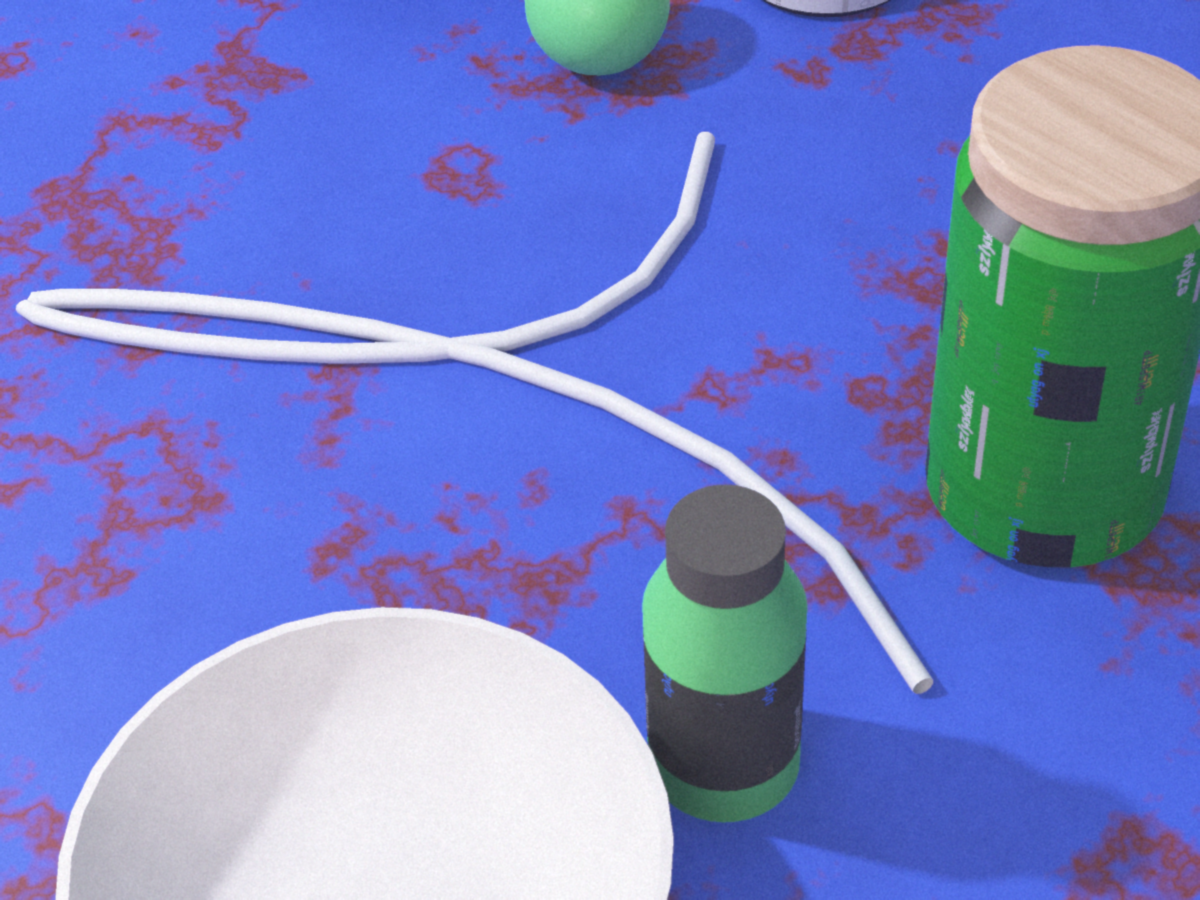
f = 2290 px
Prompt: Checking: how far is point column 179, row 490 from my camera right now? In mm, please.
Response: 717 mm

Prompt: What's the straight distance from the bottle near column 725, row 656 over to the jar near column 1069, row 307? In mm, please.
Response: 130 mm

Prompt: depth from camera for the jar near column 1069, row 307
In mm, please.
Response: 599 mm

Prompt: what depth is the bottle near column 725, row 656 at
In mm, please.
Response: 574 mm

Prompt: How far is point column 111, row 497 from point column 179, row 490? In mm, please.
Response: 21 mm

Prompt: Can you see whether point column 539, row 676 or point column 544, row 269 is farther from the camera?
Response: point column 544, row 269

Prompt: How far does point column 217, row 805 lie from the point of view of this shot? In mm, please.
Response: 616 mm

